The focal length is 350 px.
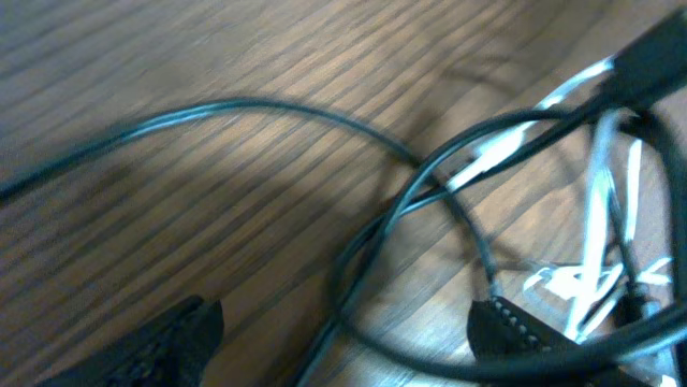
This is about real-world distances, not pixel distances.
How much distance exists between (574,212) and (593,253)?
0.74 inches

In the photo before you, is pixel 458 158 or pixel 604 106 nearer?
pixel 604 106

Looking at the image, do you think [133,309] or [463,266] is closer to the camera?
[133,309]

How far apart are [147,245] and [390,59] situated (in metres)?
0.109

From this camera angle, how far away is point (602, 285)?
14.5 centimetres

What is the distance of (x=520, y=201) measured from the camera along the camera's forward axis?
0.474 ft

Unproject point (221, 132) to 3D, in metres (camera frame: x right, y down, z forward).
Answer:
(-0.041, -0.020, 0.114)

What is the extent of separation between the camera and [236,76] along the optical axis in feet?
0.390

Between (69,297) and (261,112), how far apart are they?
0.077 metres

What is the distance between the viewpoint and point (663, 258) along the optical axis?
16.3 cm

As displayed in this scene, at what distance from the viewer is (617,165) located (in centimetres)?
16.6

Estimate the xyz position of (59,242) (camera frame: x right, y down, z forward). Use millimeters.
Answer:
(-79, 13, 95)

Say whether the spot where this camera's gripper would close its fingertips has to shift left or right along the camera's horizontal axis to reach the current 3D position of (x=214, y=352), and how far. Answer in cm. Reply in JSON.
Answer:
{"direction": "left", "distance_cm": 3.8}

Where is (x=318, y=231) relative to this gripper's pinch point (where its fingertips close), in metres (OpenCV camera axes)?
(-0.008, -0.021, 0.022)

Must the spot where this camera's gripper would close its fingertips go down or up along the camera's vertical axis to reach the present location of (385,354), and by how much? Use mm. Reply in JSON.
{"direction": "down", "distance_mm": 20}

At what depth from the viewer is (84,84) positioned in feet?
0.342

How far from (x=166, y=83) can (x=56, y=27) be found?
0.113ft

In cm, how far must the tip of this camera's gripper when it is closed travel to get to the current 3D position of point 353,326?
2.2

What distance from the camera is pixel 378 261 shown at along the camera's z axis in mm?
121

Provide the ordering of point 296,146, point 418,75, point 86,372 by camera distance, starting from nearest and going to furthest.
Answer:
point 86,372, point 296,146, point 418,75

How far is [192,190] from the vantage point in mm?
108

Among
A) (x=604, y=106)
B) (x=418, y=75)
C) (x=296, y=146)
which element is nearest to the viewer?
(x=604, y=106)

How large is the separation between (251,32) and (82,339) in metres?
0.108

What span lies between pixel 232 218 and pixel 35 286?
0.053m

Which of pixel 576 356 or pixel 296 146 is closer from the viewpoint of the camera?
pixel 576 356

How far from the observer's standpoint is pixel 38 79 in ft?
0.331

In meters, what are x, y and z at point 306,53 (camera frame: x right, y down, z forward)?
(-0.015, -0.052, 0.128)
